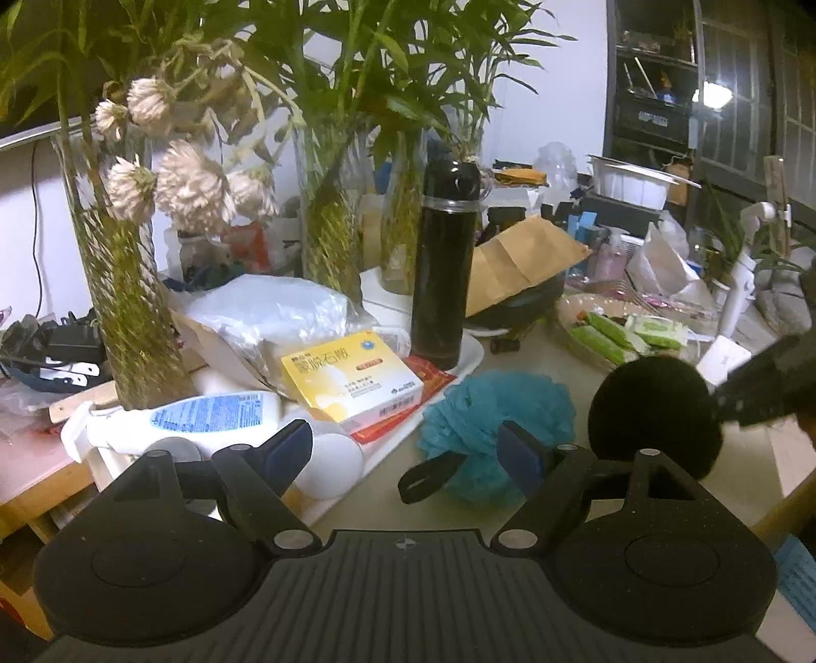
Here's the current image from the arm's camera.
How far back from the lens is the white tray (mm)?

475 mm

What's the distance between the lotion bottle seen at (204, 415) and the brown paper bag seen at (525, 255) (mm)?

451 mm

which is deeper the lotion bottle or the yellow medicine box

the yellow medicine box

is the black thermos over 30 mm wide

yes

